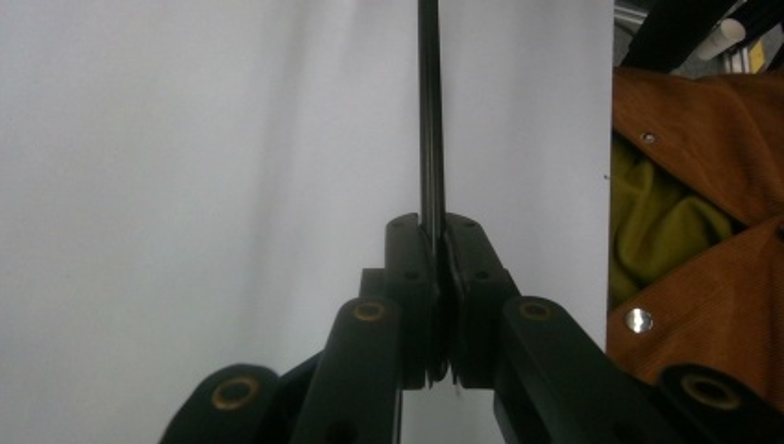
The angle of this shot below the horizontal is 70 degrees.
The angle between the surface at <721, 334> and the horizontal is 15 degrees.
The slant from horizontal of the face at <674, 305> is 29 degrees.
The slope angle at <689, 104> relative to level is 33 degrees.
